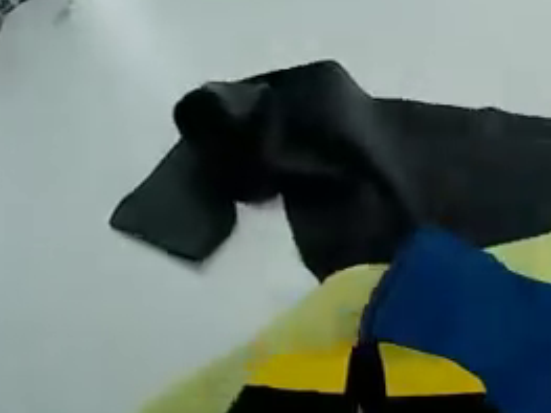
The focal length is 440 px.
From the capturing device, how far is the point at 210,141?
24.3 cm

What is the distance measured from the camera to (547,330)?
13.3 centimetres

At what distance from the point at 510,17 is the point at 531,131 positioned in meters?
0.14

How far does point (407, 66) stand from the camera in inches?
10.86

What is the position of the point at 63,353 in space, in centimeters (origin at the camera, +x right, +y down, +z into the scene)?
(-11.5, 8.1, 21.0)

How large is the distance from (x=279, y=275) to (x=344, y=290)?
0.121 feet

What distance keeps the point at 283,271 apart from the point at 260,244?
0.071 ft

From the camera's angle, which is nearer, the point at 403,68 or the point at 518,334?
the point at 518,334

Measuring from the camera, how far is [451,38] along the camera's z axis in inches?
11.13

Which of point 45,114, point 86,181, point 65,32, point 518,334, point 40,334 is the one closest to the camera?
point 518,334

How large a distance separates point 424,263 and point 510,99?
128mm

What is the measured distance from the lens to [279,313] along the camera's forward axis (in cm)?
18.8

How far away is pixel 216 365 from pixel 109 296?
0.08 metres

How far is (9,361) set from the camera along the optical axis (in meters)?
0.22

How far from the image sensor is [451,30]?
0.953 feet

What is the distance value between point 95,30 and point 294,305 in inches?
21.82

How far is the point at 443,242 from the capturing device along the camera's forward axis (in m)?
0.17

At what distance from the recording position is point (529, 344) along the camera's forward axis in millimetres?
133

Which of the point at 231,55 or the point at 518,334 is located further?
the point at 231,55

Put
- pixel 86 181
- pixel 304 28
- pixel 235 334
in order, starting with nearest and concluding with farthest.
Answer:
pixel 235 334
pixel 86 181
pixel 304 28

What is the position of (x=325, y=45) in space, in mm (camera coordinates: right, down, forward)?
(37, -125, 327)

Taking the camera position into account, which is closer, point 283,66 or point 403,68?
point 403,68

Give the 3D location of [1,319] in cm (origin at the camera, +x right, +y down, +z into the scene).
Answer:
(-17.9, 7.8, 24.1)
